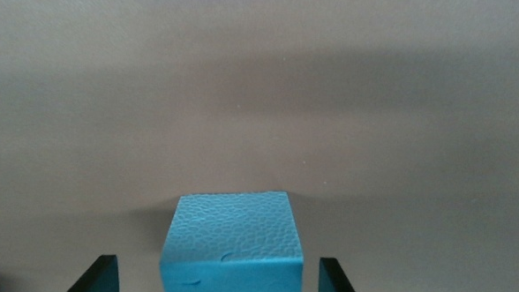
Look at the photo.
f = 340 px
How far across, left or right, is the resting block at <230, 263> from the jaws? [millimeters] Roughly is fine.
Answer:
5 mm right
